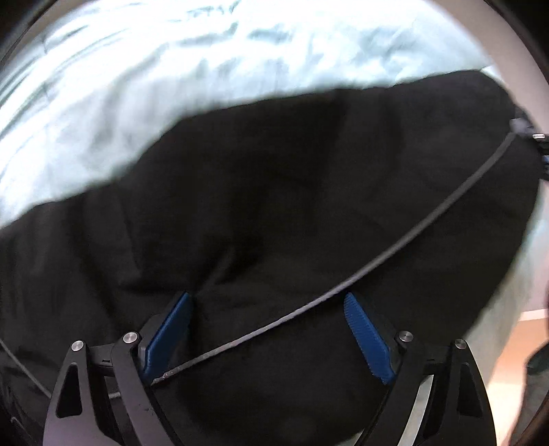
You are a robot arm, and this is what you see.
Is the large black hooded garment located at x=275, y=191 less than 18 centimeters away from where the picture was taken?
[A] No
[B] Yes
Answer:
B
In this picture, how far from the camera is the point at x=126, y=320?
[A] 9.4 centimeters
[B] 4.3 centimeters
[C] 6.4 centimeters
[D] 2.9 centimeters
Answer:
A
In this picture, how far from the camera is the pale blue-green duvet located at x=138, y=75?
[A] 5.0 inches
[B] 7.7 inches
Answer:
A
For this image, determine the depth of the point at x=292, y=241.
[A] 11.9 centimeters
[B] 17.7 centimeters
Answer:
A
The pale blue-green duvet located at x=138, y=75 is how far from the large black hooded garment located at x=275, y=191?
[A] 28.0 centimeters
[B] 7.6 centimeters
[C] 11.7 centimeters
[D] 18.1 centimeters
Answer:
D
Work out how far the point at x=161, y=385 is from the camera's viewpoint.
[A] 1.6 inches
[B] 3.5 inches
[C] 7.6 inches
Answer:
B
